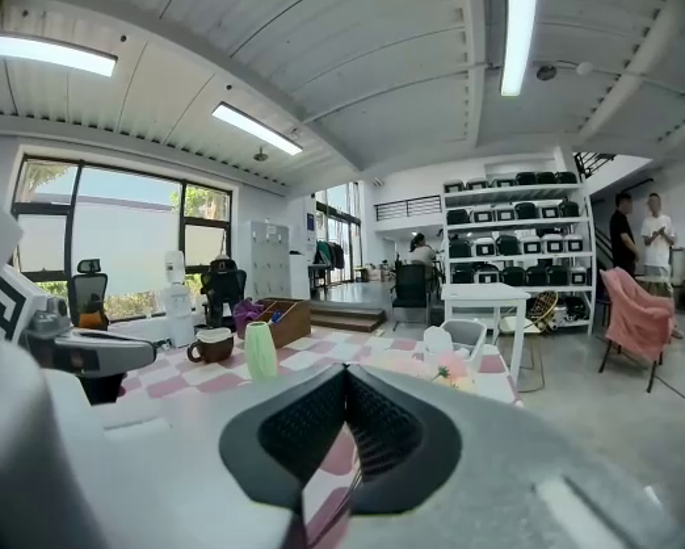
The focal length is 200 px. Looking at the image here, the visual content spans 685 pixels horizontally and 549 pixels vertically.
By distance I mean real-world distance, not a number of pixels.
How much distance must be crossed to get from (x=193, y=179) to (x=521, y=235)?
16.679 feet

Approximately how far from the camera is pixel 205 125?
189.3 centimetres

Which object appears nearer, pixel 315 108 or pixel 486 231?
pixel 315 108

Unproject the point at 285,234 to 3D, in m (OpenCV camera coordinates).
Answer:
(-1.097, -0.763, 3.677)

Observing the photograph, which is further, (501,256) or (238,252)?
(238,252)

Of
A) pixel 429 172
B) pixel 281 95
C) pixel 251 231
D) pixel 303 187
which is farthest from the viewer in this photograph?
pixel 429 172

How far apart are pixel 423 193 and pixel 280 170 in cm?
375.4

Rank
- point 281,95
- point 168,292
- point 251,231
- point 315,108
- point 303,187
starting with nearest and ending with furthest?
point 281,95 → point 315,108 → point 168,292 → point 251,231 → point 303,187

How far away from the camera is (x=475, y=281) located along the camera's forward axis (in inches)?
88.60

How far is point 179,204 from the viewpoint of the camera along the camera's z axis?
8.702 feet

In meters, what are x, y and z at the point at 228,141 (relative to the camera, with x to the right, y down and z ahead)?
(-1.690, -1.947, 2.353)

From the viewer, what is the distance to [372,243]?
228.58 inches

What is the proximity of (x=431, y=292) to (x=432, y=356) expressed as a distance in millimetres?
2824

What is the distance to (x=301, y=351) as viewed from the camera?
510 millimetres

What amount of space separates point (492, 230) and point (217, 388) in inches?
116.72

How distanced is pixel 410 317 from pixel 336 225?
11.354ft

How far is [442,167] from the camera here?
14.935 feet

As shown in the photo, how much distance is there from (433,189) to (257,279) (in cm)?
486.2

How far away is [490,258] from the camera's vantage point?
6.770 ft

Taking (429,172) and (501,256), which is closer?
(501,256)

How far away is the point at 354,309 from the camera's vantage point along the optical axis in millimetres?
3485

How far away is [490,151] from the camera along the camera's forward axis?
225.7cm

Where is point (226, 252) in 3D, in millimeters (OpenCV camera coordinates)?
(-2188, -395, 3429)
